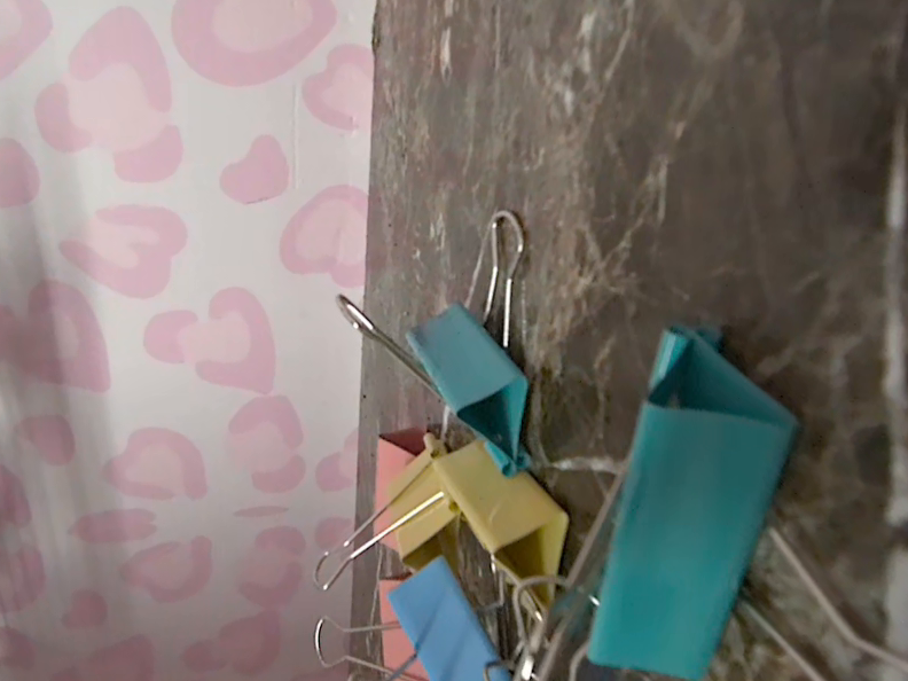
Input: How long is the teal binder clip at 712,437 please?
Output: Around 50 millimetres
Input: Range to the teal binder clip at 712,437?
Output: Around 109 millimetres
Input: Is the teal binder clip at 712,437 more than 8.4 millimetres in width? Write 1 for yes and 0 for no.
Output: 1
